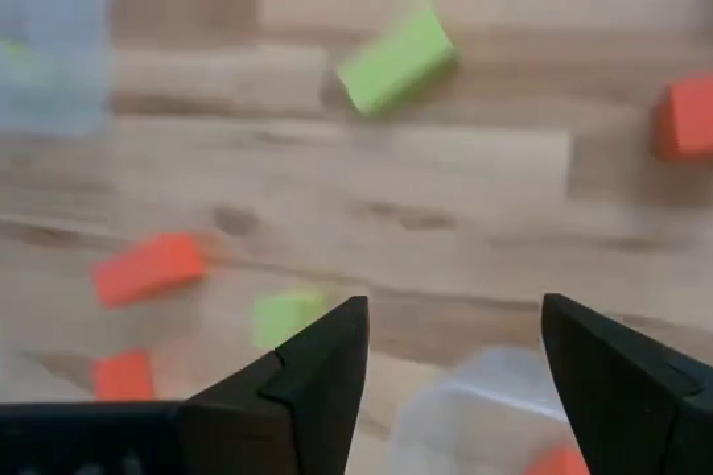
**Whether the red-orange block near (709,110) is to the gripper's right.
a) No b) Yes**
b) Yes

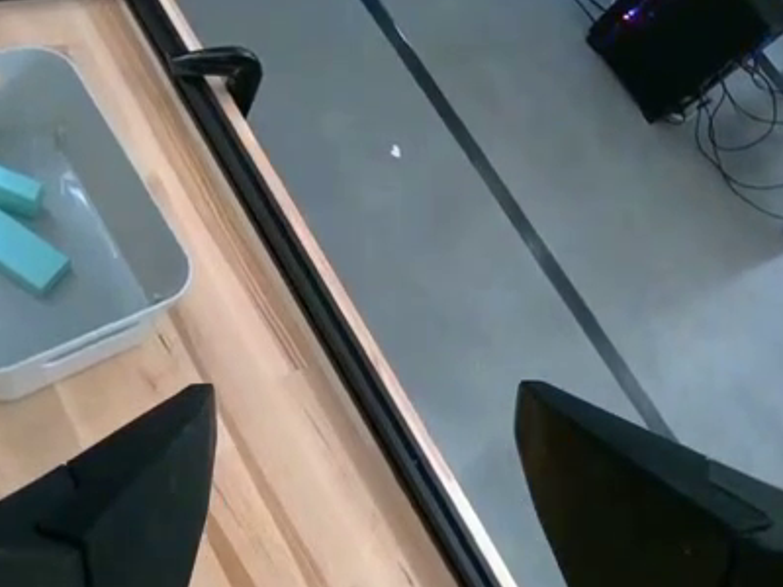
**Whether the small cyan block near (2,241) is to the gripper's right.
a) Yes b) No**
b) No

